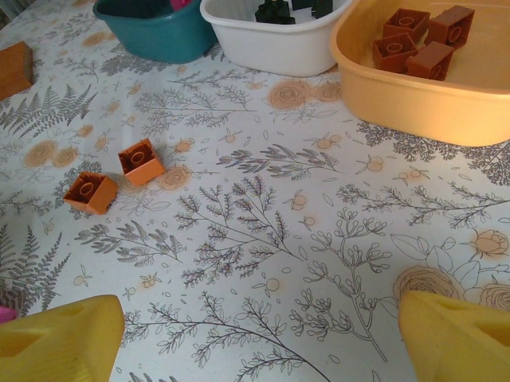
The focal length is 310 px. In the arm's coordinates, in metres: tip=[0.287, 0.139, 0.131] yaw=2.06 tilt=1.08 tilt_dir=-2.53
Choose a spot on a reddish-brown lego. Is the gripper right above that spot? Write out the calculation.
Reddish-brown lego: at (92, 191)
Going straight down, the gripper lands at: (303, 361)
Error right in the picture ≈ -0.168 m
Error up in the picture ≈ 0.137 m
Picture right, in the arm's axes = (cos(yaw), sin(yaw)) = (cos(2.06), sin(2.06)) = (-0.470, 0.883)
Picture up, in the arm's axes = (-sin(yaw), cos(yaw)) = (-0.883, -0.470)
Move = error right × picture right + error up × picture up = -0.168 × (-0.470, 0.883) + 0.137 × (-0.883, -0.470) = (-0.042, -0.213) m
Goal = tip + move = (0.287, 0.139) + (-0.042, -0.213) = (0.245, -0.074) m
Length of the move = √((-0.042)² + (-0.213)²) = 0.217 m
Lined up (within 0.02 m)? 0.217 ≥ 0.02, so no
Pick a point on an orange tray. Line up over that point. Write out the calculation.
Orange tray: at (463, 109)
Going straight down, the gripper lands at: (303, 361)
Error right in the picture ≈ 0.125 m
Error up in the picture ≈ 0.134 m
Picture right, in the arm's axes = (cos(yaw), sin(yaw)) = (cos(2.06), sin(2.06)) = (-0.470, 0.883)
Picture up, in the arm's axes = (-sin(yaw), cos(yaw)) = (-0.883, -0.470)
Move = error right × picture right + error up × picture up = 0.125 × (-0.470, 0.883) + 0.134 × (-0.883, -0.470) = (-0.177, 0.047) m
Goal = tip + move = (0.287, 0.139) + (-0.177, 0.047) = (0.110, 0.186) m
Length of the move = √((-0.177)² + 0.047²) = 0.183 m
Lined up already (within 0.02 m)? 0.183 ≥ 0.02, so no
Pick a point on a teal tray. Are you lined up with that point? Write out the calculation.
Teal tray: at (153, 32)
Going straight down, the gripper lands at: (303, 361)
Error right in the picture ≈ -0.127 m
Error up in the picture ≈ 0.324 m
Picture right, in the arm's axes = (cos(yaw), sin(yaw)) = (cos(2.06), sin(2.06)) = (-0.470, 0.883)
Picture up, in the arm's axes = (-sin(yaw), cos(yaw)) = (-0.883, -0.470)
Move = error right × picture right + error up × picture up = -0.127 × (-0.470, 0.883) + 0.324 × (-0.883, -0.470) = (-0.226, -0.264) m
Goal = tip + move = (0.287, 0.139) + (-0.226, -0.264) = (0.061, -0.125) m
Length of the move = √((-0.226)² + (-0.264)²) = 0.348 m
Lined up (within 0.02 m)? 0.348 ≥ 0.02, so no
